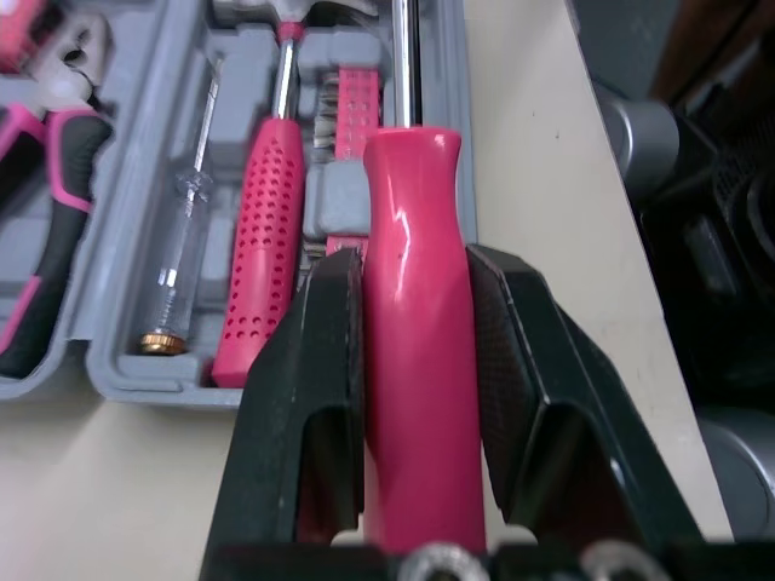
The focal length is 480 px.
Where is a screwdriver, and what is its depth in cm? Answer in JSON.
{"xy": [424, 499], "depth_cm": 7.2}
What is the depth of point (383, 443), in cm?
7.5
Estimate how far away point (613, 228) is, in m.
0.192
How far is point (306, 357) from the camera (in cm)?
6.2
